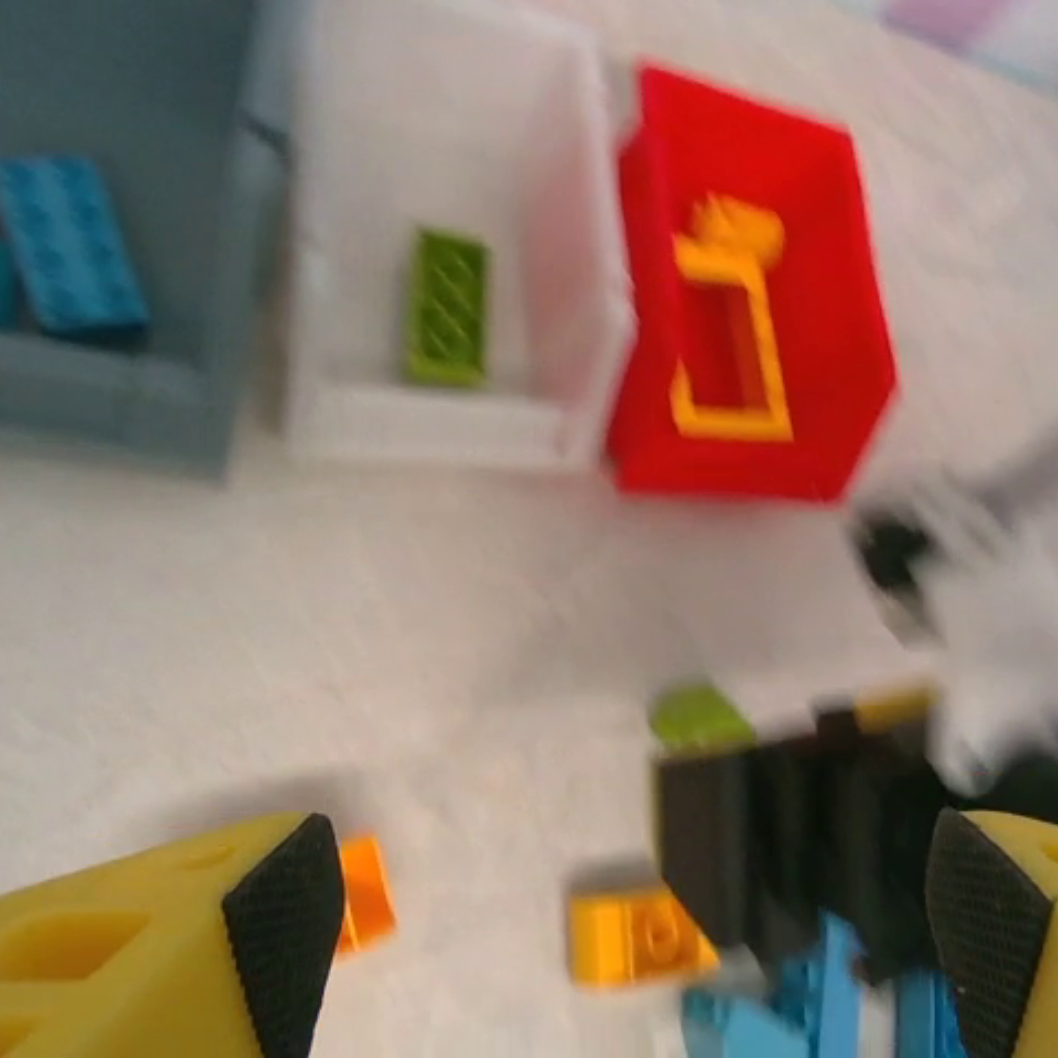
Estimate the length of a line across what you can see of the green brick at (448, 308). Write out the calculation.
True size ~ 3.2 cm
Edges: (409, 306), (486, 310)
Apparent size = sqrt((486 - 409)**2 + (310 - 306)**2) = 77 px
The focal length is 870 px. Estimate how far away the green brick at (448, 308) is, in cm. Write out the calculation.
Distance = focal length * true size / apparent size = 870 * 3.2 / 77 = 36.2 cm
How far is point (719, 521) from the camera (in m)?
0.42
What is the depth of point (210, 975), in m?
0.07
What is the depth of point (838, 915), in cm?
21.4
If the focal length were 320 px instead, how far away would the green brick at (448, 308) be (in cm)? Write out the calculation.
Distance = focal length * true size / apparent size = 320 * 3.2 / 77 = 13.3 cm
